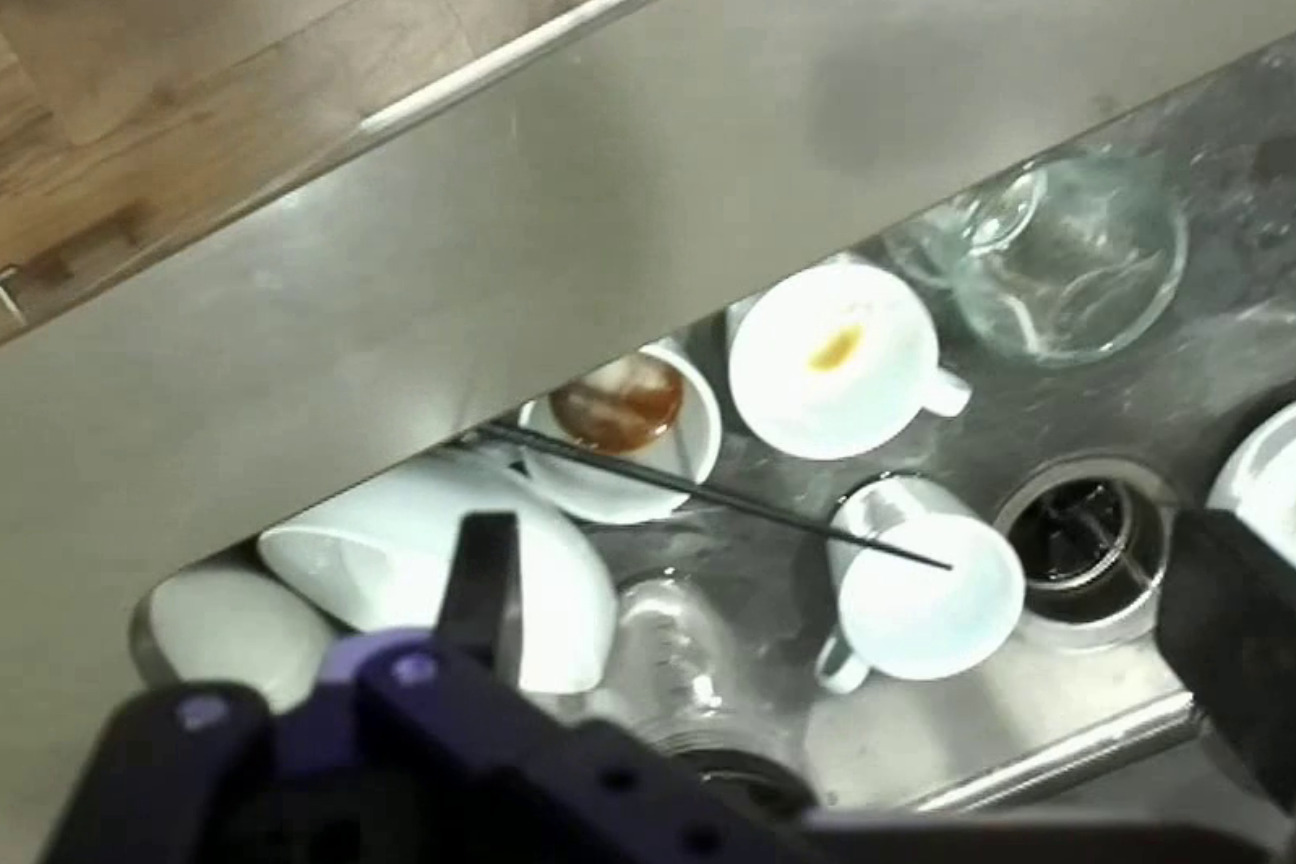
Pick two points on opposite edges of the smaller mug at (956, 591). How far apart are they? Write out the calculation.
True size ~ 9.4 cm
Edges: (834, 580), (1024, 598)
Size in the image = sqrt((1024 - 834)**2 + (598 - 580)**2) = 191 px
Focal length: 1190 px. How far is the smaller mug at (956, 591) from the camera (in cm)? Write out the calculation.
Depth = focal length * true size / size in the image = 1190 * 9.4 / 191 = 58.6 cm
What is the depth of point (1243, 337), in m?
0.594
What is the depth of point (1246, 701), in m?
0.138
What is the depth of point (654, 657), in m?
0.535
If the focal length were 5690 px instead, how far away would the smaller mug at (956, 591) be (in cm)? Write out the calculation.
Depth = focal length * true size / size in the image = 5690 * 9.4 / 191 = 280.0 cm
